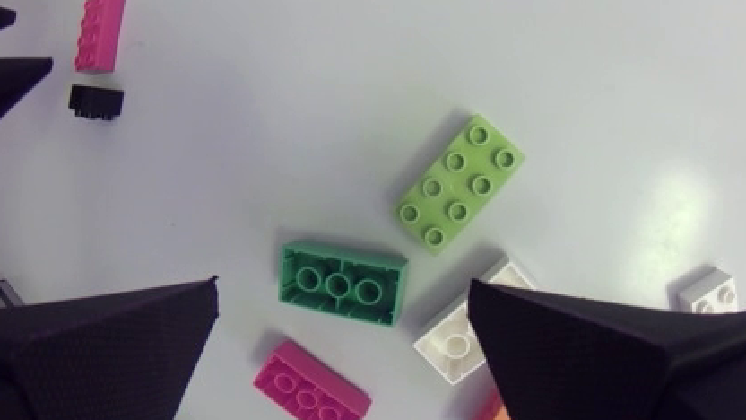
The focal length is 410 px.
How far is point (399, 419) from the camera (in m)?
0.216
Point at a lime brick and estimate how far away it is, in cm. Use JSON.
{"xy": [459, 182], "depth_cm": 18.1}
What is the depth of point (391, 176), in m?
0.210
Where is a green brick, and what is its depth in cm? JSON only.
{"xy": [343, 279], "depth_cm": 20.8}
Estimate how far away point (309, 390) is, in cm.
21.0
